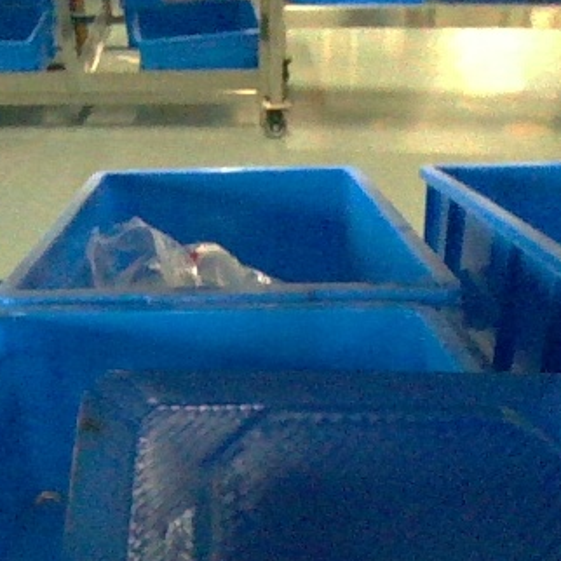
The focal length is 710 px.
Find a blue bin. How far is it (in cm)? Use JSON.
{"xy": [358, 230], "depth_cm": 83.3}
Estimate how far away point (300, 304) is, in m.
0.509
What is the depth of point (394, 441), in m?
0.068
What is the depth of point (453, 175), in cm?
91.6
